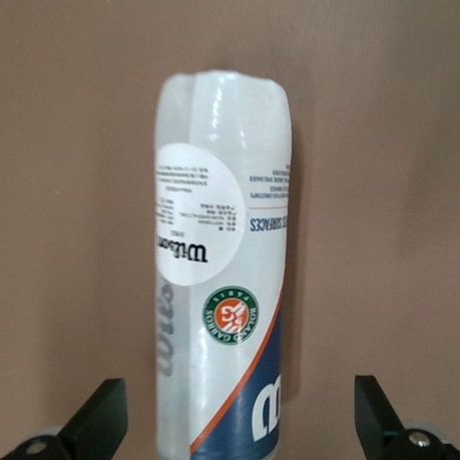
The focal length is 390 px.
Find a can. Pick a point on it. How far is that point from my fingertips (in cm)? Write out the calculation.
Where the fingertips would meet: at (240, 383), depth ≈ 16.4 cm
Can: at (221, 134), depth ≈ 17.8 cm
Ahead = object depth − fingertip depth = 17.8 − 16.4 = 1.4 cm
Right of the fingertips ≈ -0.9 cm
Down from the fingertips ≈ -10.9 cm
Straight-line distance = √(ahead² + right² + down²) = √(1.4² + (-0.9)² + (-10.9)²) = 11.0 cm
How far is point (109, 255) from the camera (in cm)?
27.3
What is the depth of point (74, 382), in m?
0.292
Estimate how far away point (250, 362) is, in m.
0.193
